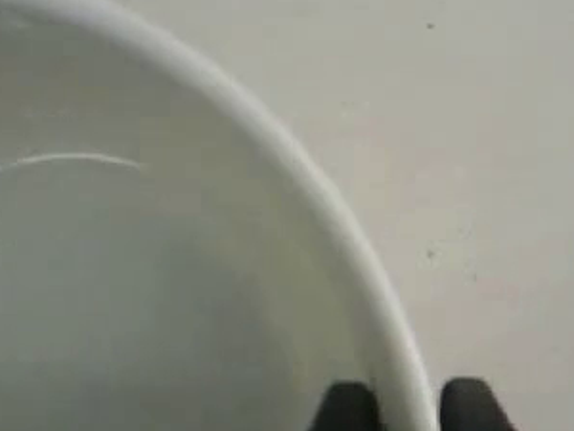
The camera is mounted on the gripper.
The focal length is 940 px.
Q: How far from the camera would you say point (544, 138) is? [m]
A: 0.142 m
Q: Of point (393, 408) and point (150, 261), which lies nearer to the camera?
A: Point (393, 408)
Q: Quick one: depth of the white bowl at pixel (71, 353)? [m]
A: 0.159 m
Q: What's the depth of point (425, 12) in this frame? [m]
A: 0.145 m
Q: Guess how far point (176, 117) is from the lens. [m]
A: 0.154 m
